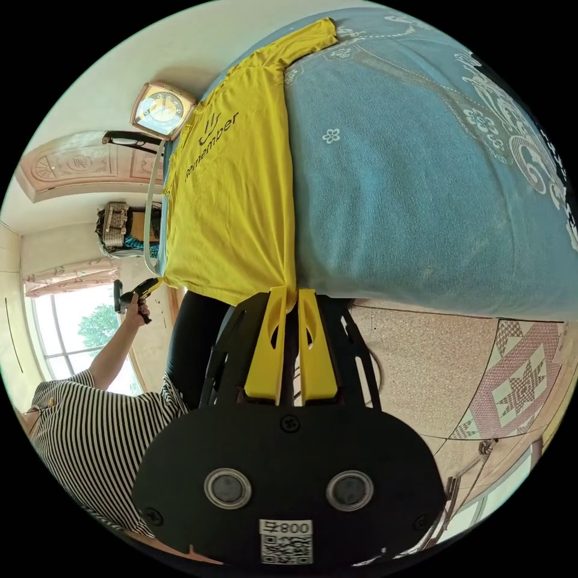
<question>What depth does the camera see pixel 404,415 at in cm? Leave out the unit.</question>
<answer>50.0</answer>
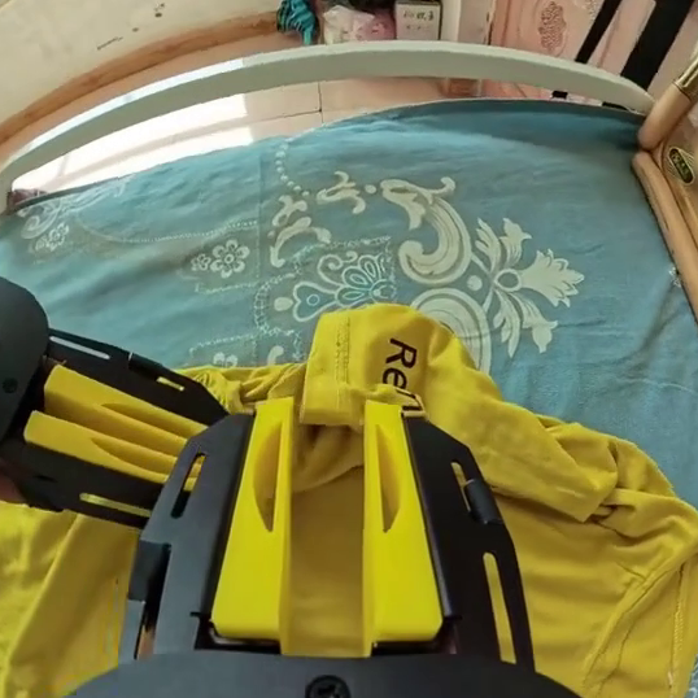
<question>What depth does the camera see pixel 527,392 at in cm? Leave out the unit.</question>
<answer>27.0</answer>
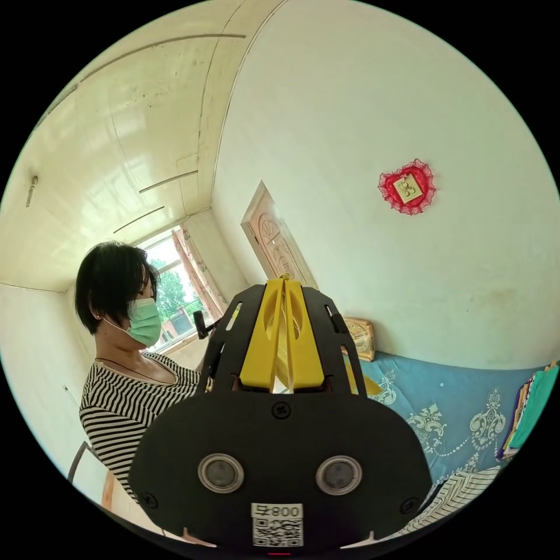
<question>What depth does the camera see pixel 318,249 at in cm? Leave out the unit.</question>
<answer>129.8</answer>
